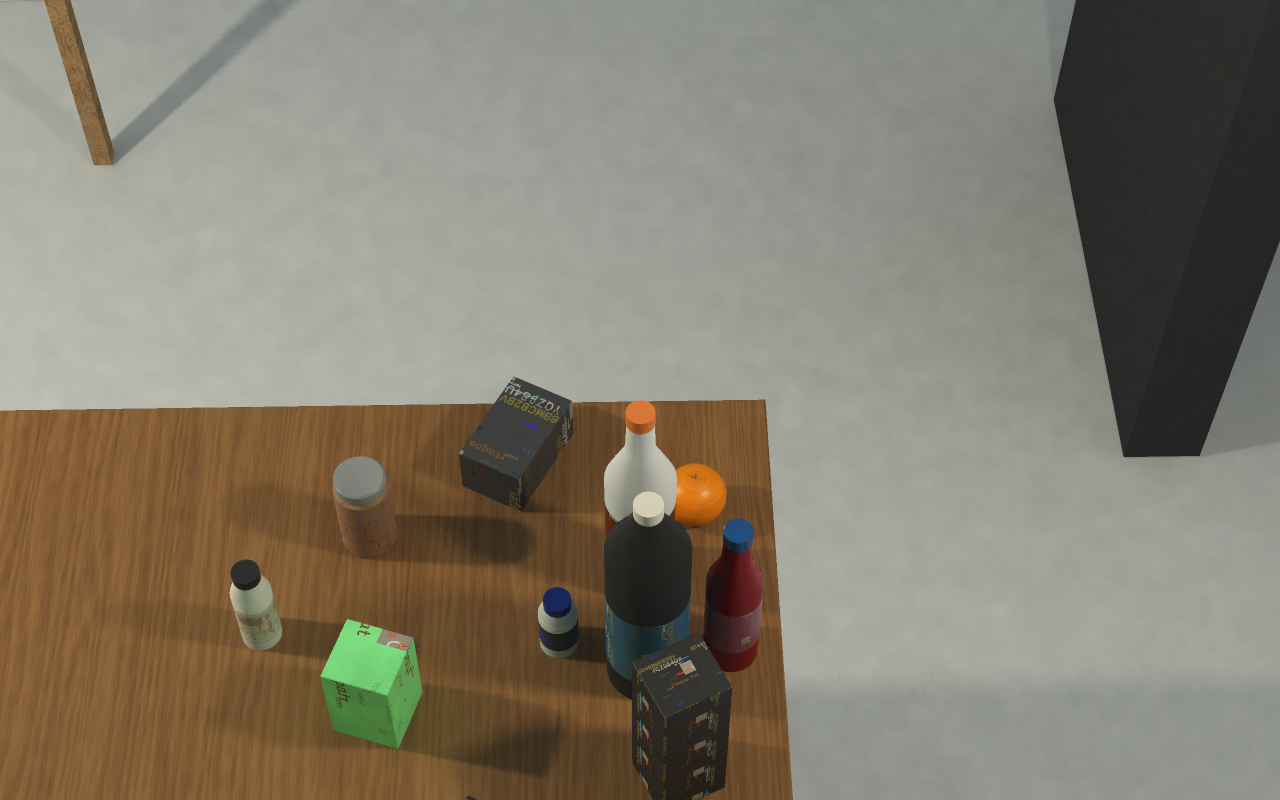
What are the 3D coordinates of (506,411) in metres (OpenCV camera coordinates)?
(-0.152, 0.013, 2.362)

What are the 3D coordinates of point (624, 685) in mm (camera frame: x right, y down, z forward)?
(-16, 303, 2196)

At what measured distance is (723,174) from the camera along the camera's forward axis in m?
3.771

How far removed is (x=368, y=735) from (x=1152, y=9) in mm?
1741

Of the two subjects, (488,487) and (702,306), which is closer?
(488,487)

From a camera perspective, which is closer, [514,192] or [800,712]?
[800,712]

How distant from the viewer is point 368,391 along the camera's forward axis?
3470 millimetres

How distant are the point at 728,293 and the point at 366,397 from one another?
653 mm

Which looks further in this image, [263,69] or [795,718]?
[263,69]

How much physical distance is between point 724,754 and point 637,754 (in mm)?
97

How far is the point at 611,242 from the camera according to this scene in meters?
3.671

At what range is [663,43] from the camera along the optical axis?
397.8 cm

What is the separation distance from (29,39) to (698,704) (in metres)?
2.553

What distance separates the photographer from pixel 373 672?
2100 mm

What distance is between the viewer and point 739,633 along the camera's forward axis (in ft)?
7.114

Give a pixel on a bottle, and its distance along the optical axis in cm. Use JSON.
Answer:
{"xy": [645, 587], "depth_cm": 202.6}

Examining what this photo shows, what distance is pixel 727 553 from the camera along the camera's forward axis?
6.825ft

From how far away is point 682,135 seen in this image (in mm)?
3830
